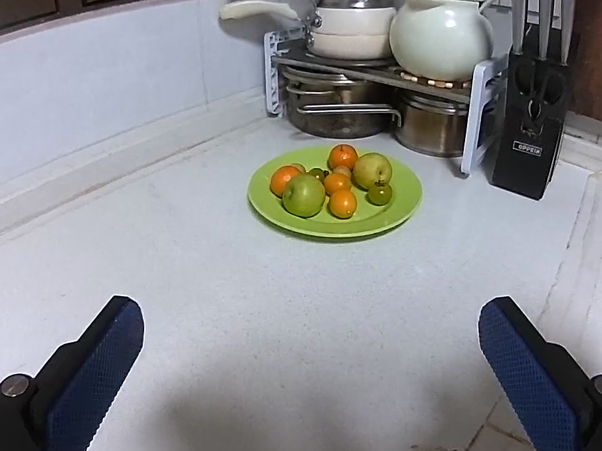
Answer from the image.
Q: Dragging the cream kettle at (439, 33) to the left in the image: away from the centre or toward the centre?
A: Toward the centre
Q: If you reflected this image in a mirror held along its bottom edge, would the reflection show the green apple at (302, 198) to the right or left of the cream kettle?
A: Left
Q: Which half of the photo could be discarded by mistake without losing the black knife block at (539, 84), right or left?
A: Left
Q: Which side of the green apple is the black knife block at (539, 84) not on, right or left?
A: Left
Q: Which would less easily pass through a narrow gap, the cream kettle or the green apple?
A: The cream kettle
